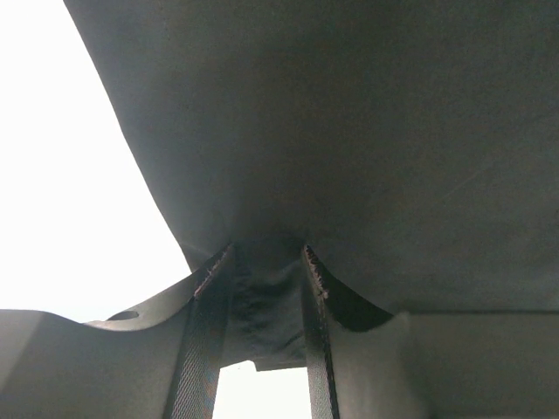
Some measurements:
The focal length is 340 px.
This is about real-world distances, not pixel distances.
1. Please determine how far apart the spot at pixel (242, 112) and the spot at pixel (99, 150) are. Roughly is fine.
0.05 m.
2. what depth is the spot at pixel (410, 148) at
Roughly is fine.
0.13 m.
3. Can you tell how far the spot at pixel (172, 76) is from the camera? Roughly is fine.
0.11 m.
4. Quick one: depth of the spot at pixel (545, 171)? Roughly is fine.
0.13 m.
